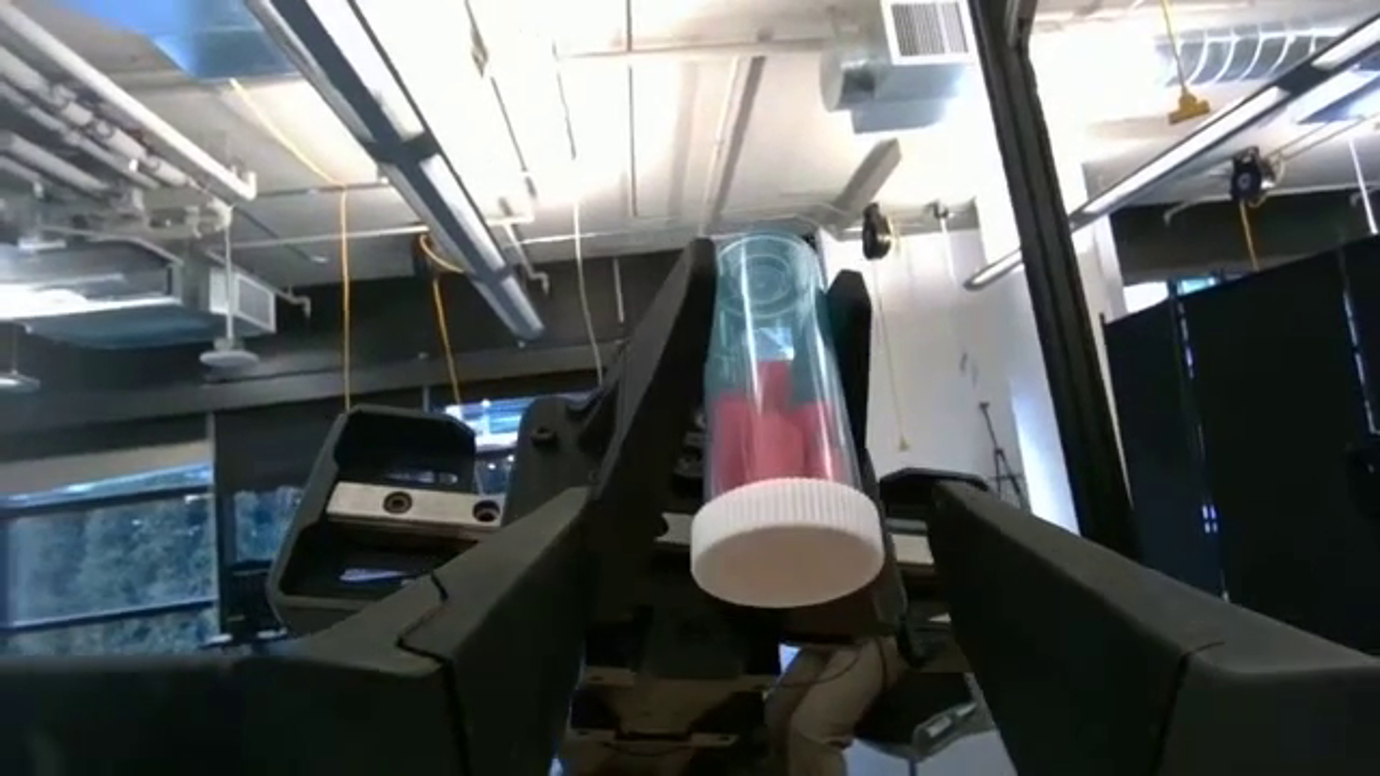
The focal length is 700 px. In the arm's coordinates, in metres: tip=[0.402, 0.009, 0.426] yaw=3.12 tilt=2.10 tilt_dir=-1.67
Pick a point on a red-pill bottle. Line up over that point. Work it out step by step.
Red-pill bottle: at (781, 440)
Going straight down, the gripper lands at: (761, 517)
Gap right in the image: about 0.003 m
Gap up in the image: about -0.012 m, ignoring height (the point only appears above the landing spot because of the viewpoint)
Image right, in the arm's axes = (cos(yaw), sin(yaw)) = (cos(3.12), sin(3.12)) = (-1.000, 0.022)
Image up, in the arm's axes = (-sin(yaw), cos(yaw)) = (-0.022, -1.000)
Move = gap right * image right + gap up * image up = 0.003 * (-1.000, 0.022) + (-0.012) * (-0.022, -1.000) = (-0.003, 0.012) m
Goal = tip + move = (0.402, 0.009) + (-0.003, 0.012) = (0.399, 0.021) m
Length of the move = sqrt((-0.003)^2 + 0.012^2) = 0.012 m
Lined up before the move (within 0.02 m)? 0.012 < 0.02, so yes
